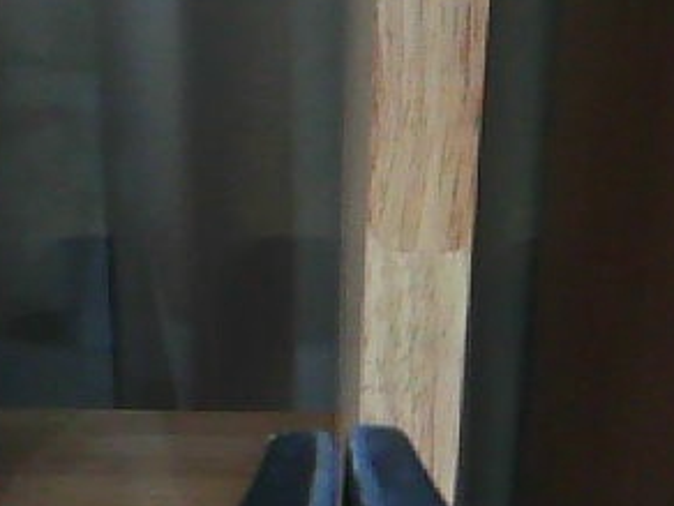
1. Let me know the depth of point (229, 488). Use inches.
19.1 in.
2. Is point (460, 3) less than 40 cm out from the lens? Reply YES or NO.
YES.
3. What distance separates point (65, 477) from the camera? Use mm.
484 mm.
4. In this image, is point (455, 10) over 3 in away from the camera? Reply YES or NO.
YES.
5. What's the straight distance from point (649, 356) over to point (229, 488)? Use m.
0.188 m.
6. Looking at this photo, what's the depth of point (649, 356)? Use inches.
19.4 in.
